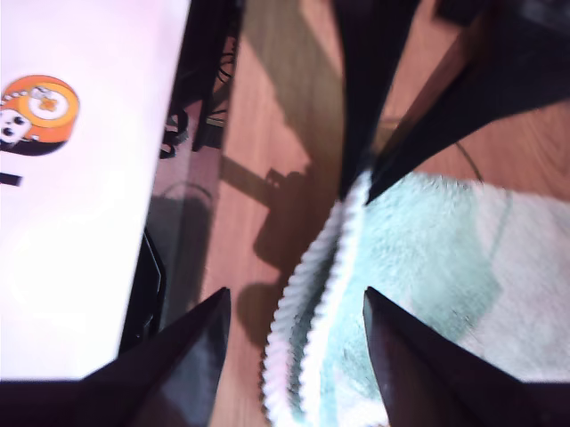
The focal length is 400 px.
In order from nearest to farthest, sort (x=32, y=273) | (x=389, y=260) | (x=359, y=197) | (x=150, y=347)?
(x=150, y=347)
(x=359, y=197)
(x=32, y=273)
(x=389, y=260)

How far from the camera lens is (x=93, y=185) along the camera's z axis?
0.20m

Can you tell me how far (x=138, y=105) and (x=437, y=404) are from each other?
208mm

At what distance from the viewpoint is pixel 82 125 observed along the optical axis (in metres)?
0.21

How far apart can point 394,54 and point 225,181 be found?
13.8cm

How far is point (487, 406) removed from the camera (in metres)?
0.06

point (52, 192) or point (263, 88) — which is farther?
point (263, 88)

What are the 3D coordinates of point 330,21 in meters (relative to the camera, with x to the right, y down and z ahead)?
(0.030, -0.148, 0.309)

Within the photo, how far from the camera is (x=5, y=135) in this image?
7.56 inches

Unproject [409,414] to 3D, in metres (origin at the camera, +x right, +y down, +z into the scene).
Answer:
(0.028, 0.047, 0.096)

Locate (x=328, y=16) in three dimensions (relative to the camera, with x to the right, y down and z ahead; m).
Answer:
(0.028, -0.153, 0.310)

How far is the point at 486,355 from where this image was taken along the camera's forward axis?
0.24 metres

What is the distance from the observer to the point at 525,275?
0.923ft

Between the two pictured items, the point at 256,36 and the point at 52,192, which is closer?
the point at 52,192

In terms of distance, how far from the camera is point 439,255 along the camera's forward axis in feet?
0.85

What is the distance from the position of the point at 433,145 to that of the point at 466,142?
20.5 centimetres

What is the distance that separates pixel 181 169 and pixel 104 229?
873 mm

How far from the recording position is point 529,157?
0.33 meters

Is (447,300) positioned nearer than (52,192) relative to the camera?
No

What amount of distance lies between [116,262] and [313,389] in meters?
0.11

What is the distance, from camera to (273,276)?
8.68 inches

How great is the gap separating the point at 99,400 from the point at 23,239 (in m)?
0.15

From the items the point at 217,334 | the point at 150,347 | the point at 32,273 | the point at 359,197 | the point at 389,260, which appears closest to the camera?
the point at 150,347
